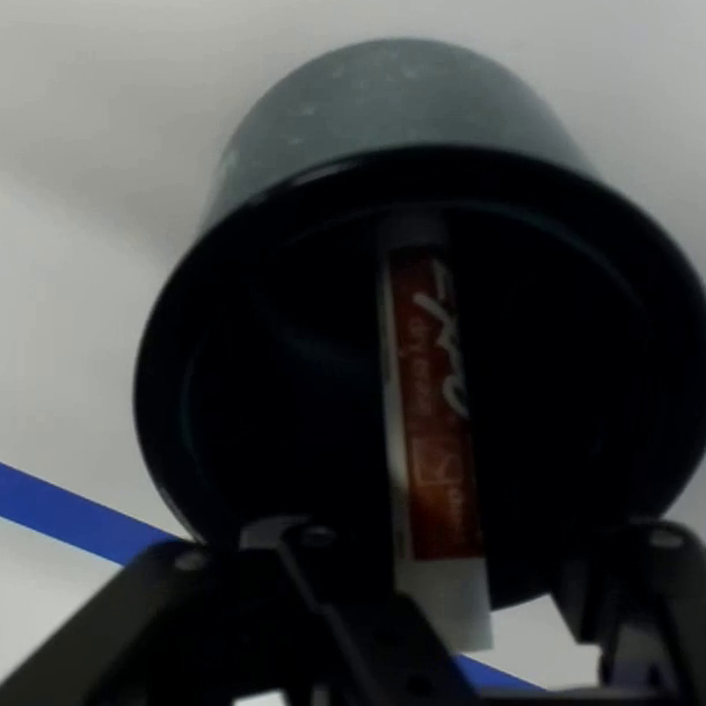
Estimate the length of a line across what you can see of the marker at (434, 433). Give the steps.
Actual size ≈ 1.7 cm
Edges: (386, 438), (472, 430)
Size in pixels = √((472 - 386)² + (438 - 430)²) = 86 px
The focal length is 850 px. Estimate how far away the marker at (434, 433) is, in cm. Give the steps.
Distance = focal length · actual size / size in pixels = 850 · 1.7 / 86 = 16.8 cm
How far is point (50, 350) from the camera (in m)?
0.257
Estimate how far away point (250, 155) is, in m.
0.158
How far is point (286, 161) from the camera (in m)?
0.136
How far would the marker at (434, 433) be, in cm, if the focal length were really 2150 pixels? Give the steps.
Distance = focal length · actual size / size in pixels = 2150 · 1.7 / 86 = 42.5 cm
